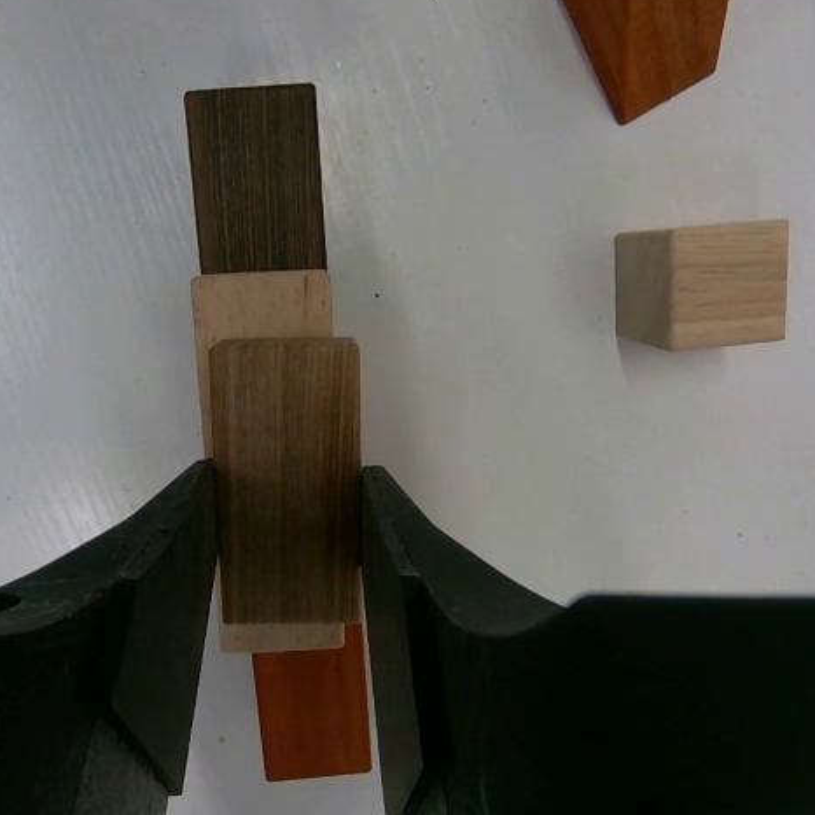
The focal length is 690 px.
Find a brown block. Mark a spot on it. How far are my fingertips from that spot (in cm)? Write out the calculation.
Where the fingertips would meet: pixel (289, 478), depth ≈ 14.9 cm
Brown block: pixel (695, 285), depth ≈ 16.4 cm
Ahead = object depth − fingertip depth = 16.4 − 14.9 = 1.5 cm
Right of the fingertips ≈ 9.7 cm
Down from the fingertips ≈ -4.4 cm
Straight-line distance = √(ahead² + right² + down²) = √(1.5² + 9.7² + (-4.4)²) = 10.8 cm
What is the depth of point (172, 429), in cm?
19.6
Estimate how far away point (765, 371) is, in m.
0.200
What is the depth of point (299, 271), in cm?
14.7
